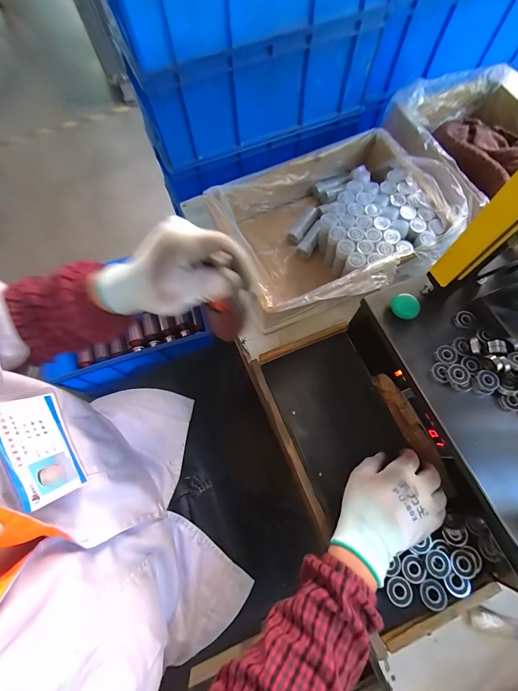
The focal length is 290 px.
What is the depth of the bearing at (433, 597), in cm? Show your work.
Edge pixels: (433, 579), (433, 611)
Real size: about 4.1 cm
Size in the image = 611 - 579 = 32 px
Depth = focal length * real size / size in the image = 290 * 4.1 / 32 = 37.2 cm
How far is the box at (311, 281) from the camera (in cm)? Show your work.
Edge pixels: (249, 255), (455, 176)
Real size: about 40.4 cm
Size in the image = sqrt((455 - 249)^2 + (255 - 176)^2) = 221 px
Depth = focal length * real size / size in the image = 290 * 40.4 / 221 = 53.0 cm
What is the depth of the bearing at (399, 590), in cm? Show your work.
Edge pixels: (399, 576), (399, 608)
Real size: about 4.1 cm
Size in the image = 608 - 576 = 32 px
Depth = focal length * real size / size in the image = 290 * 4.1 / 32 = 37.2 cm
